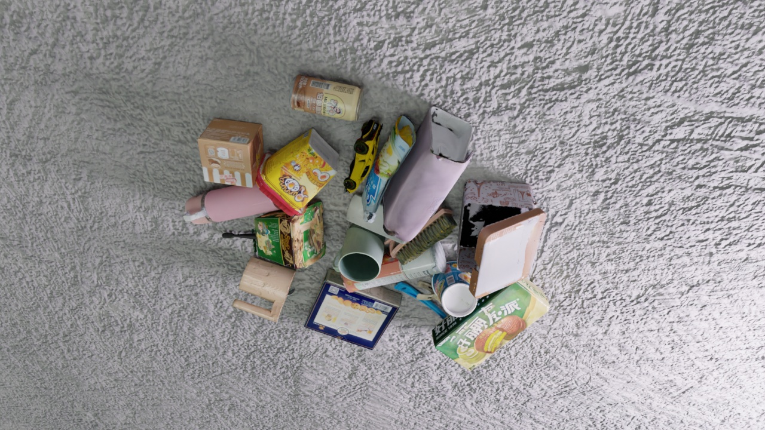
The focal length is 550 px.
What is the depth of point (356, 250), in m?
1.06
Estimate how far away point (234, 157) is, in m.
0.97
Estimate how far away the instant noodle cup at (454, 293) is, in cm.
111.4
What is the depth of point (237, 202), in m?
1.05
